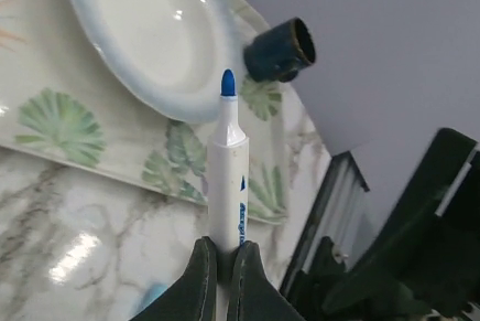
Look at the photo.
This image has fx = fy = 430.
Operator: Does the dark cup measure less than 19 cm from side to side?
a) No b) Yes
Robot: b
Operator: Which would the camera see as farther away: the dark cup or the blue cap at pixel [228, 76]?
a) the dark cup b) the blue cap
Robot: a
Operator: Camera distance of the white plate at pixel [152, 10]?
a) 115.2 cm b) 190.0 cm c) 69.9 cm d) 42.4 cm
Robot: d
